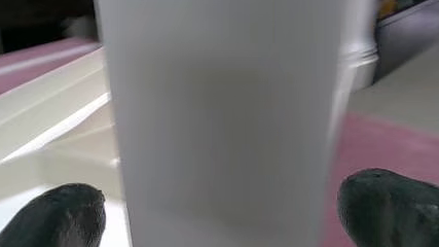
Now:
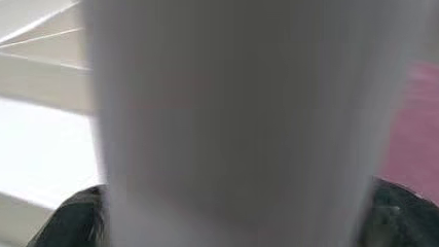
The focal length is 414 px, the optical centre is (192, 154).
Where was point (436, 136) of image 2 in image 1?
hidden
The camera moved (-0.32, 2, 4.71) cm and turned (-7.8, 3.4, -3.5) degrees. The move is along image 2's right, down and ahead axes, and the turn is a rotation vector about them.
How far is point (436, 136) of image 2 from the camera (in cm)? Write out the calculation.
Match in image 1: hidden, so can't triangulate
Depth by eye ≈ 28.6 cm
